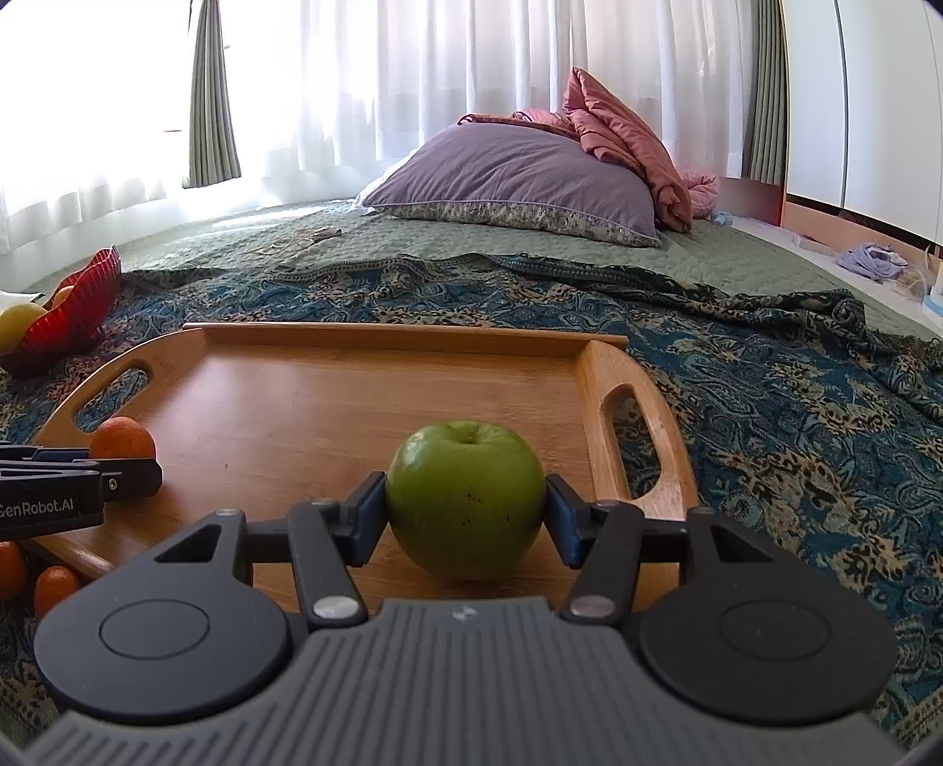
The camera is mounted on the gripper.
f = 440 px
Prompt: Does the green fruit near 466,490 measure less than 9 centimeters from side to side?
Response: Yep

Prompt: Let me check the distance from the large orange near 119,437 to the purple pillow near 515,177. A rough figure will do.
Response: 86 centimeters

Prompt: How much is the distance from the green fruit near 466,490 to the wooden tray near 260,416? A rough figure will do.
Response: 19 centimeters

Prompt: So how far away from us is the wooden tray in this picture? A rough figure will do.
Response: 25 centimeters

